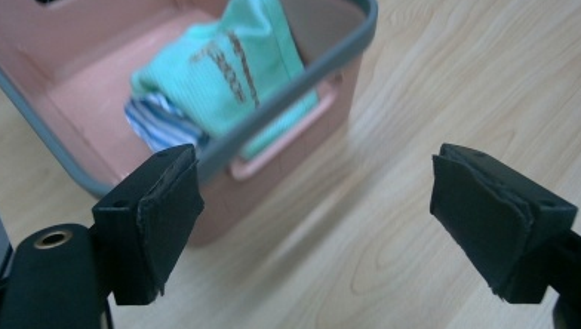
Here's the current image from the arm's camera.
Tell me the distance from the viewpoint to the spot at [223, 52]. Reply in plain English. 22.7 cm from the camera.
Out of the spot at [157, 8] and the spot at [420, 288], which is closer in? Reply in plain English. The spot at [420, 288] is closer to the camera.
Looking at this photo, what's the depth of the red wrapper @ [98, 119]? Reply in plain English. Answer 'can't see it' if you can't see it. can't see it
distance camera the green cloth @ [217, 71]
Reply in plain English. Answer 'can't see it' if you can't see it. I'd say 22.6 cm.
